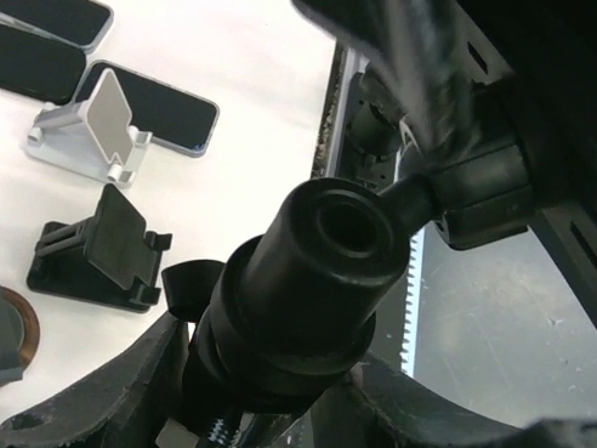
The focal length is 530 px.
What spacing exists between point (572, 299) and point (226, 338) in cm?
65.7

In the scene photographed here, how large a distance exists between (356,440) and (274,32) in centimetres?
68.3

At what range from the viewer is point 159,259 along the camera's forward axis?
1.616ft

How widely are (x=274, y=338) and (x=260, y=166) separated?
511mm

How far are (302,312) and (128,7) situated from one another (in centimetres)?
64.3

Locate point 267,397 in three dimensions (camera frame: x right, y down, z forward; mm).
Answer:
(-6, 34, 100)

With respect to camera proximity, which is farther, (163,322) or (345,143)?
(345,143)

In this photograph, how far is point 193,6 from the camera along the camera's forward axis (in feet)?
2.184

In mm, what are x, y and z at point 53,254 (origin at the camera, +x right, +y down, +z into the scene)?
(-215, 26, 440)

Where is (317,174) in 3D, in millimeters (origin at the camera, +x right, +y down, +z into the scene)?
(20, -57, 616)

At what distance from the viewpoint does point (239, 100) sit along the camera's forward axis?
625 mm

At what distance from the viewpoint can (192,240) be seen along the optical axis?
52.8cm

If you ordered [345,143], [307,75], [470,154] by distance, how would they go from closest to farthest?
[470,154]
[345,143]
[307,75]

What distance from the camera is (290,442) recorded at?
47.2cm

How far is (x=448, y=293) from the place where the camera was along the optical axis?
1.968 feet

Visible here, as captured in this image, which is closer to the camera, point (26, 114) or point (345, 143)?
point (26, 114)

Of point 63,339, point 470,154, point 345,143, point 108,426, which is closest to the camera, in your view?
point 108,426

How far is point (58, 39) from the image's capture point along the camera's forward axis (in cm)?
56.9

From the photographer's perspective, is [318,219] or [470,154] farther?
[470,154]

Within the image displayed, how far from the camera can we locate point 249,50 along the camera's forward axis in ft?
2.180

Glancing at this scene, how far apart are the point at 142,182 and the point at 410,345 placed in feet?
1.075

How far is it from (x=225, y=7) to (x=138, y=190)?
0.294 metres

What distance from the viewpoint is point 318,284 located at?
8.3 cm
